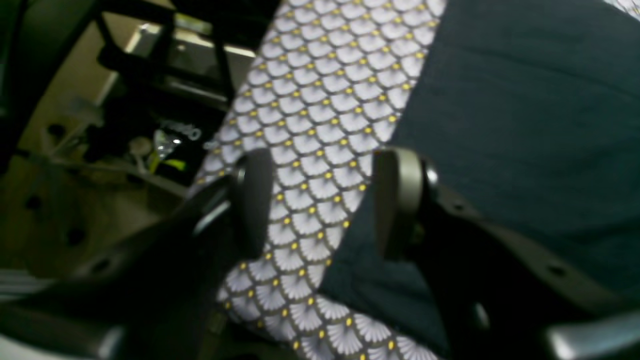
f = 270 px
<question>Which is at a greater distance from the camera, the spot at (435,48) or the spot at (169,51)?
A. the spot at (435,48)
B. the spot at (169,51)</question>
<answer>B. the spot at (169,51)</answer>
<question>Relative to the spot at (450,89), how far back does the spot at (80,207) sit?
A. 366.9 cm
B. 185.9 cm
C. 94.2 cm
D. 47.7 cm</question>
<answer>C. 94.2 cm</answer>
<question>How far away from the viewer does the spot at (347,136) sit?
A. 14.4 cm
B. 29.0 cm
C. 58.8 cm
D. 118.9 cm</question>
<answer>B. 29.0 cm</answer>
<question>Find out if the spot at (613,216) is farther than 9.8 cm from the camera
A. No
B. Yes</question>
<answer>B. Yes</answer>
